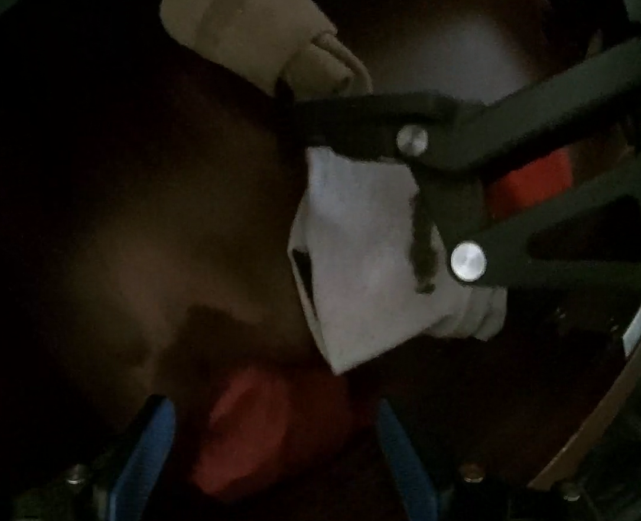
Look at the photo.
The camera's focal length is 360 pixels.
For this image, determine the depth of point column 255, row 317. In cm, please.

~16 cm

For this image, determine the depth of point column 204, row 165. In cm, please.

~15 cm

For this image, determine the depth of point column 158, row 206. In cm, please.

~15 cm

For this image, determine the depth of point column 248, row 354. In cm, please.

~16 cm

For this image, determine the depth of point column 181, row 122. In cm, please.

~15 cm

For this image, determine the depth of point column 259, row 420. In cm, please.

~15 cm

